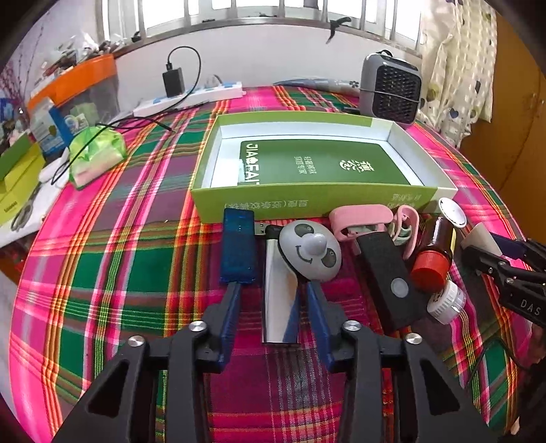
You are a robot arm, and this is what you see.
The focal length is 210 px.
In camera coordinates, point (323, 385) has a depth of 9 centimetres.
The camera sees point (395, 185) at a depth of 14 centimetres.
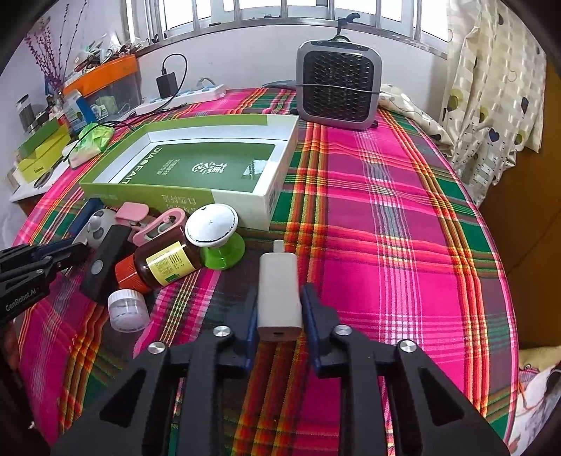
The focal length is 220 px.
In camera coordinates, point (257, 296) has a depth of 10 centimetres.
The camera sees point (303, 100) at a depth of 26 centimetres.
